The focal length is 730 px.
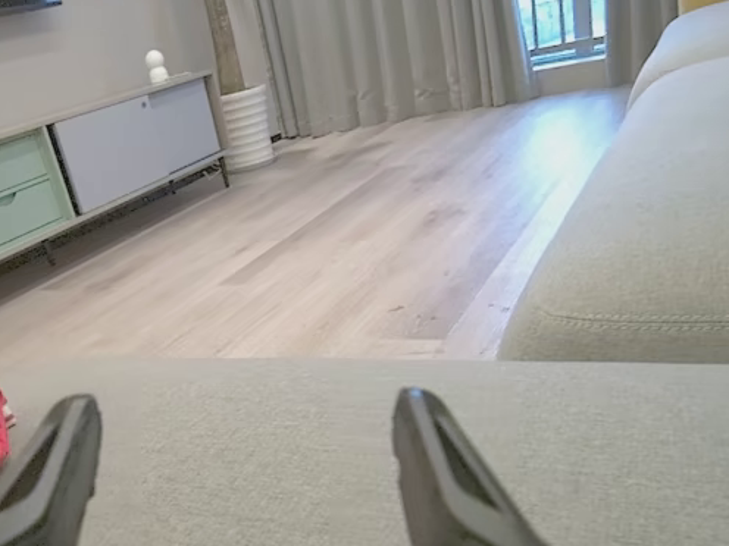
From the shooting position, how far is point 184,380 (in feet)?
1.641

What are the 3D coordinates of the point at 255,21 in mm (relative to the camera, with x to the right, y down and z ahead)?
(-605, -1361, 4049)

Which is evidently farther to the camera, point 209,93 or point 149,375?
point 209,93

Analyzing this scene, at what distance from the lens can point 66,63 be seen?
284.1cm

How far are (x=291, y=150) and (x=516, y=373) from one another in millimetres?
3438

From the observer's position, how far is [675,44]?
1.811m

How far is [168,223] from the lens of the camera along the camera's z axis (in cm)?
274.4

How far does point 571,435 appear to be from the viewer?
0.347m

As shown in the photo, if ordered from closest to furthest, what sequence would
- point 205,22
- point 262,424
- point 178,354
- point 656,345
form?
1. point 262,424
2. point 656,345
3. point 178,354
4. point 205,22

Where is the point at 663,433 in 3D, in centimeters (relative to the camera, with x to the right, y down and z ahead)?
(13.0, 7.2, 33.9)

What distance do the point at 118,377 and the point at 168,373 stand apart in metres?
0.044

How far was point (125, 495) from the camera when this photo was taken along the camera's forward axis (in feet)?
1.149

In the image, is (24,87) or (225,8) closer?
(24,87)

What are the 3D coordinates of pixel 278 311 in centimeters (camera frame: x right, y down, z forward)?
(-19.8, 8.9, 166.1)

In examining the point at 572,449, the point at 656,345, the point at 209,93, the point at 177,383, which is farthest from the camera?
the point at 209,93

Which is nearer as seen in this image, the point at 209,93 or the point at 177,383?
the point at 177,383

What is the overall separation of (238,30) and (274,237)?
184.8 centimetres

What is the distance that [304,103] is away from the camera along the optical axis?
13.497 feet

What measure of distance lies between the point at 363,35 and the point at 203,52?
83.6 centimetres

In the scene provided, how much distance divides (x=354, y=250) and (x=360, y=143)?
169.3cm

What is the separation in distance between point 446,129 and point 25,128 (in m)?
1.862

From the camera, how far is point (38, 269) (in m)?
2.466

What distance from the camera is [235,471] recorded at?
0.354 meters
